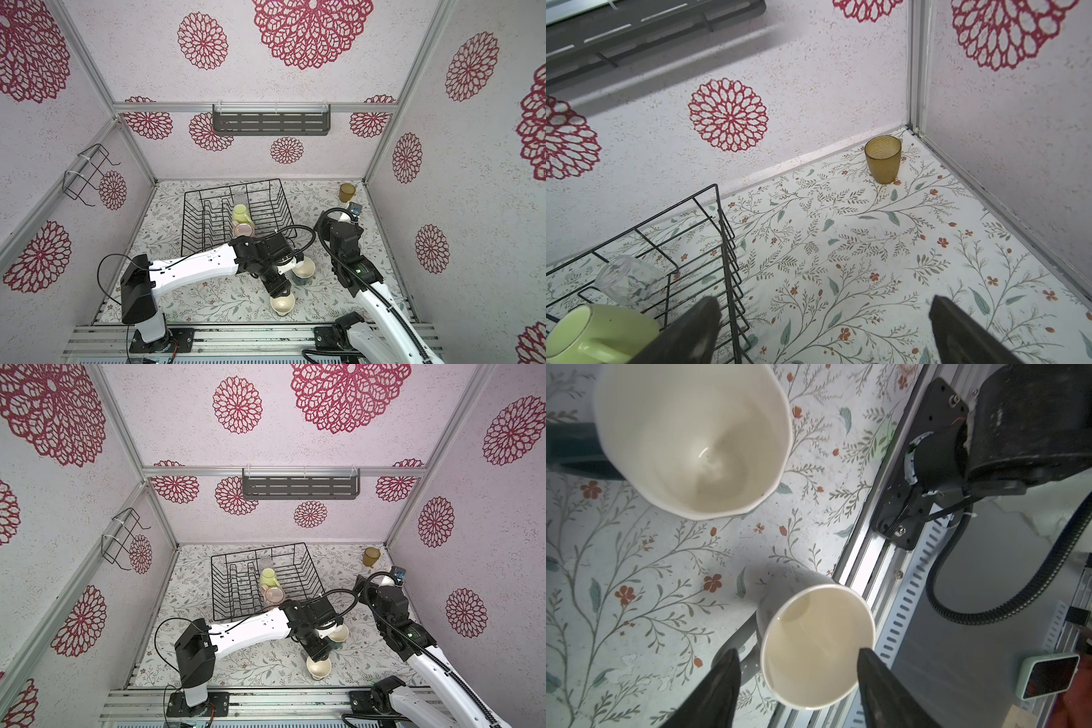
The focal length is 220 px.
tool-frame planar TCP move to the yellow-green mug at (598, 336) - 28.8 cm left, 20.1 cm down
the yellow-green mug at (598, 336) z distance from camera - 28.0 cm
